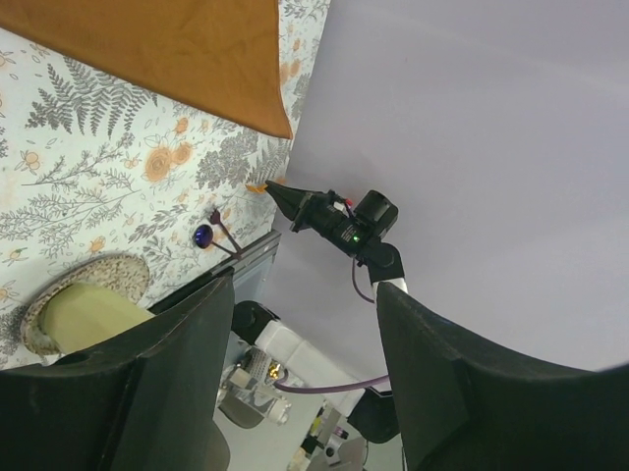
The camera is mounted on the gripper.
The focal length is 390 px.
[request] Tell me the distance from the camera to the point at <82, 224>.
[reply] 40 cm, roughly.
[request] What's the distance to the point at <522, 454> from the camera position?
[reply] The depth is 5 cm.
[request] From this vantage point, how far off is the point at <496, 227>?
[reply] The point at <496, 227> sits about 71 cm away.
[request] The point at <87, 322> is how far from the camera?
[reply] The depth is 38 cm.
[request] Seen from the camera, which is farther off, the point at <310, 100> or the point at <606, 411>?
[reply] Farther: the point at <310, 100>
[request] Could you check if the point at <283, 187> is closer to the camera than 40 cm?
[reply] No.
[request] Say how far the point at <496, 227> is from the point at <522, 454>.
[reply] It comes to 74 cm.
